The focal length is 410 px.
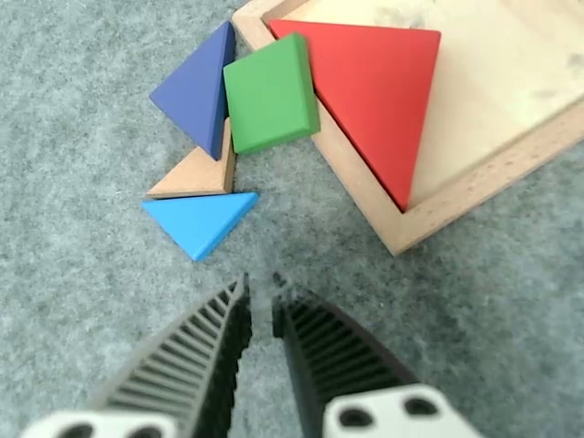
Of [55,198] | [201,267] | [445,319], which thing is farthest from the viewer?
[55,198]

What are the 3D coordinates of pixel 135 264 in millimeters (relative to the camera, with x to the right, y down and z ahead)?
(-64, 17, 172)

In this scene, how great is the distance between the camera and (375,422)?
0.07 m

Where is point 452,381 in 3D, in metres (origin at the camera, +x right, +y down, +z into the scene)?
(0.053, 0.051, 0.134)

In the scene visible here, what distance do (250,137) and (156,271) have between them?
0.07 metres

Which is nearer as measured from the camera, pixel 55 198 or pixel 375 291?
pixel 375 291

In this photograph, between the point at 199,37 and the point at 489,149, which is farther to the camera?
the point at 199,37

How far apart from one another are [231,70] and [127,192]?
0.07 m

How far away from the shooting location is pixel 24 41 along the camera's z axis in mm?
220

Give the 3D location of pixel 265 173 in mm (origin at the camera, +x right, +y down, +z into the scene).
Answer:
(-9, -20, 167)

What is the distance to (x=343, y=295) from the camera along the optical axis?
0.15 metres

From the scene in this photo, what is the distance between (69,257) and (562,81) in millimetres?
206

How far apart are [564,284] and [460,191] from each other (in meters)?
0.04

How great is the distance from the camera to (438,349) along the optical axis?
0.450 ft

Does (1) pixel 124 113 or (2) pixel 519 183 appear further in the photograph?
(1) pixel 124 113

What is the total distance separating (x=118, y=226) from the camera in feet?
0.59

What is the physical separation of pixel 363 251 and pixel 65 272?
12.8 cm

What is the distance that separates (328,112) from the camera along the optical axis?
0.16 meters

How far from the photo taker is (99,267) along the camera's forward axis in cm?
17.6

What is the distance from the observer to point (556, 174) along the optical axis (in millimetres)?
141

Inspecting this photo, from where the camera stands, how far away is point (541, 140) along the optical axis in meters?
0.14

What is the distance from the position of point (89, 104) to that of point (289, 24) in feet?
0.34

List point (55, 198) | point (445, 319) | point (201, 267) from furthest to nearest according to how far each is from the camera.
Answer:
point (55, 198)
point (201, 267)
point (445, 319)
